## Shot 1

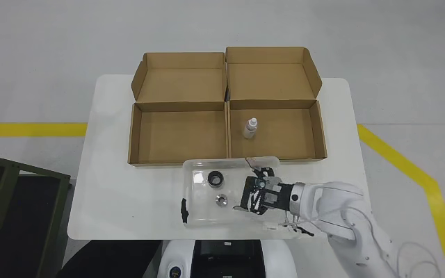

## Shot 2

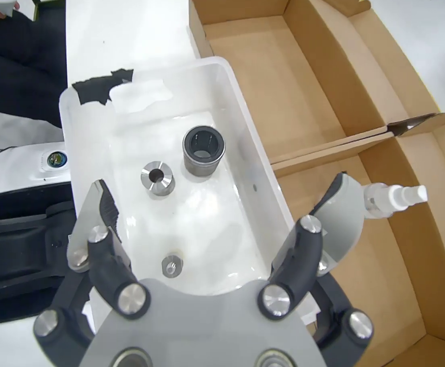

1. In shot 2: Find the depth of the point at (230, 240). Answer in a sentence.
From where the picture was taken, the point at (230, 240) is about 27.8cm away.
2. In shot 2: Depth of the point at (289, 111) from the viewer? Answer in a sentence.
The range from the camera to the point at (289, 111) is 32.7cm.
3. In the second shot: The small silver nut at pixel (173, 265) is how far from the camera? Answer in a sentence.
The small silver nut at pixel (173, 265) lies at roughly 24.5cm from the camera.
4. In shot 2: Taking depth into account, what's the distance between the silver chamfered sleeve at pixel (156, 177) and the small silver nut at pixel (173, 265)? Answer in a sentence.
The segment joining the silver chamfered sleeve at pixel (156, 177) and the small silver nut at pixel (173, 265) has a length of 11.2cm.
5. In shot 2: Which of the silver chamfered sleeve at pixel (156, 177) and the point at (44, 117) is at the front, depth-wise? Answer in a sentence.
In the depth comparison of the silver chamfered sleeve at pixel (156, 177) and the point at (44, 117), the closer one is the silver chamfered sleeve at pixel (156, 177).
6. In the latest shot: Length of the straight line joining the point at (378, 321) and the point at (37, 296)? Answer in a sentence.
The 3D distance between the point at (378, 321) and the point at (37, 296) comes to 75.5cm.
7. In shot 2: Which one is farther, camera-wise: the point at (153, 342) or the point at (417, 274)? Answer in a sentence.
Of the point at (153, 342) and the point at (417, 274), the more remote from the camera is the point at (417, 274).
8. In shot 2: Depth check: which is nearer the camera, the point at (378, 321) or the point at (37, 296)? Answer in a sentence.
Of the point at (37, 296) and the point at (378, 321), the one nearer the lens is the point at (378, 321).
